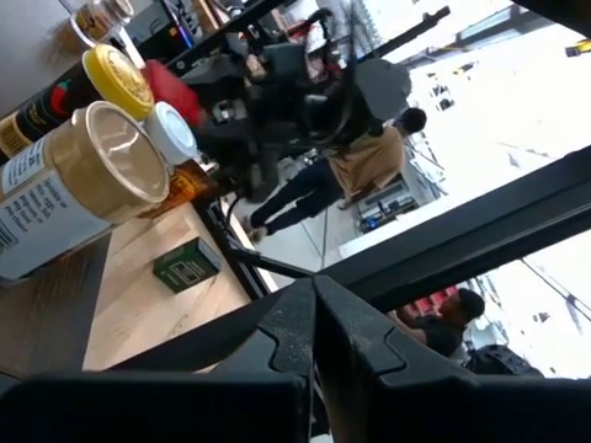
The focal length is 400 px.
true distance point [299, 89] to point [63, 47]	0.26 m
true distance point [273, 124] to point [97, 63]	0.17 m
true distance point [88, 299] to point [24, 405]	0.28 m
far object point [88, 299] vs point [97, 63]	Point [88, 299]
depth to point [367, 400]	0.06 m
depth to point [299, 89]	0.37 m
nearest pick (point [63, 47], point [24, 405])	Point [24, 405]
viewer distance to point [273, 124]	0.38 m
